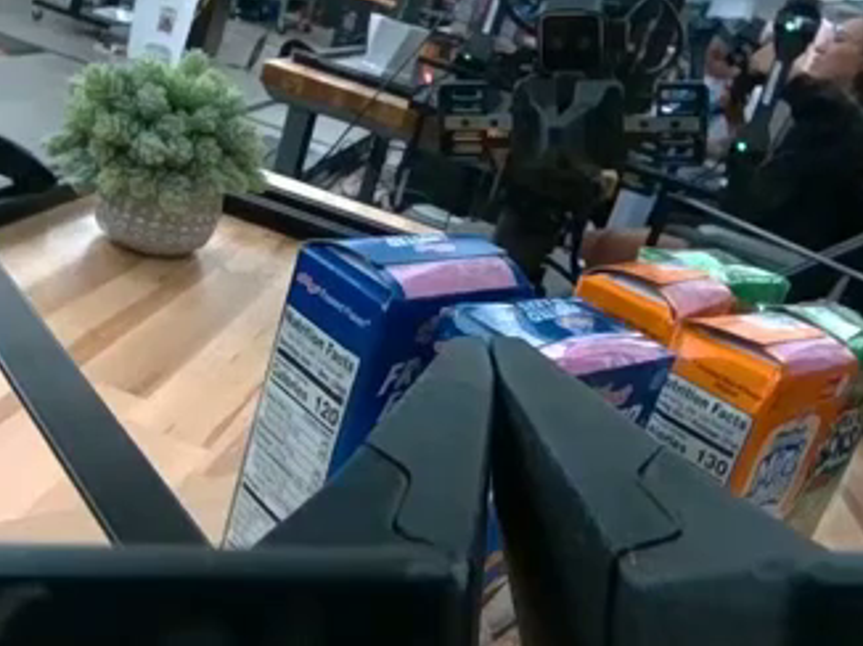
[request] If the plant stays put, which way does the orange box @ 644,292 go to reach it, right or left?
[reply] Left.
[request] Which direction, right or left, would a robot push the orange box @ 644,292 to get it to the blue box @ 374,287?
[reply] Left.
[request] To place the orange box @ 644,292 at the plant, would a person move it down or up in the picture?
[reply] Up.
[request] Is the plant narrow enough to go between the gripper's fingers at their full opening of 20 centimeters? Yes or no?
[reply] Yes.
